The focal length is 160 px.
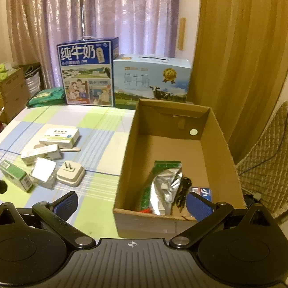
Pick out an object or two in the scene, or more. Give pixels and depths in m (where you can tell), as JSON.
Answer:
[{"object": "box", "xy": [124, 175]}, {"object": "carton", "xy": [216, 141], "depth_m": 0.388}]

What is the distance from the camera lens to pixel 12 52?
123.3 centimetres

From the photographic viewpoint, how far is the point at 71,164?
40.0 centimetres

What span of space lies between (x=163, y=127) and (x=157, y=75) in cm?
18.9

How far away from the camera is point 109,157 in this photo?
46.1 cm

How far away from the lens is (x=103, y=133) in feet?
1.767

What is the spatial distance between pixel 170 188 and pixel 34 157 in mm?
383

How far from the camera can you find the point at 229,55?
56.3 cm

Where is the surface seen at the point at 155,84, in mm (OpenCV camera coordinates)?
(44, -211, 565)

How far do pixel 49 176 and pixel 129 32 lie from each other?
133.4 cm

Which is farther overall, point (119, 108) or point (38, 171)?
point (119, 108)

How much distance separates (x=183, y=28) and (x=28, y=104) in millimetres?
935

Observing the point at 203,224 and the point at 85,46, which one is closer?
the point at 203,224

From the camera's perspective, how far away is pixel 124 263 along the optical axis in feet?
0.137

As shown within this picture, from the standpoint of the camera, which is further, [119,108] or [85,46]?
[119,108]

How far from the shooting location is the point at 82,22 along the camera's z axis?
1.102 meters

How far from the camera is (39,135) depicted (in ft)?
1.689

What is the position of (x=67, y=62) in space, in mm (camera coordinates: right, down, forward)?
(-282, -316, 534)
